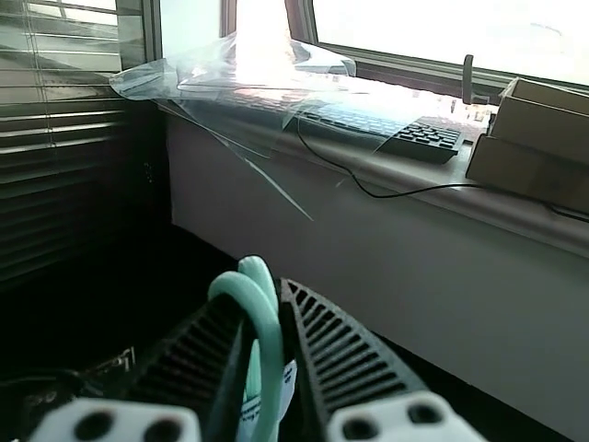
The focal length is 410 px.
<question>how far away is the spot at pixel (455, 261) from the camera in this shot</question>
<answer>around 19.7 inches</answer>
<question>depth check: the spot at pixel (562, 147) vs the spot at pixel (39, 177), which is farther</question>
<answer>the spot at pixel (39, 177)</answer>
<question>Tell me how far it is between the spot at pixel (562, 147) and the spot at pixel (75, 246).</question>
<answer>around 31.1 inches</answer>
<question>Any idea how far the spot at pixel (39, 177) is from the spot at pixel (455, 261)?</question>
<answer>around 26.2 inches</answer>
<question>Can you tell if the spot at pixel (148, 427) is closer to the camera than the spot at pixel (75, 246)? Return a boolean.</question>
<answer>true</answer>
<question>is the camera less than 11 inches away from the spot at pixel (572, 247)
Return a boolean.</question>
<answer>false</answer>
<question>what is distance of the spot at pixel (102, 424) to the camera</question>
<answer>around 2.8 inches</answer>
